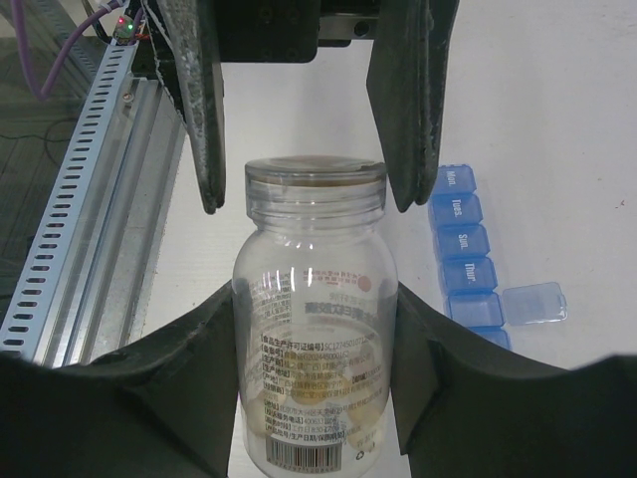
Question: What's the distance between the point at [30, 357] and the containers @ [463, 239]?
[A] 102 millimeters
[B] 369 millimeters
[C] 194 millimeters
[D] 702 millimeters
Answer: [B] 369 millimeters

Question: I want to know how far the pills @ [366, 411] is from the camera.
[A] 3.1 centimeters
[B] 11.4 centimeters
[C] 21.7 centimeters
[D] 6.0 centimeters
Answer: [B] 11.4 centimeters

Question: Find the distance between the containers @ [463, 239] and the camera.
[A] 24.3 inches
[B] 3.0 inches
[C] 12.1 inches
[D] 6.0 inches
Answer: [C] 12.1 inches

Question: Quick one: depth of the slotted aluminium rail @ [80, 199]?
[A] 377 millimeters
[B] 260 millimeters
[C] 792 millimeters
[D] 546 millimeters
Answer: [A] 377 millimeters

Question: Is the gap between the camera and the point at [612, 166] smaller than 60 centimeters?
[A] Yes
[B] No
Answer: [A] Yes

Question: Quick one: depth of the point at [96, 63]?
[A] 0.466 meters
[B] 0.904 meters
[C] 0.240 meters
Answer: [A] 0.466 meters

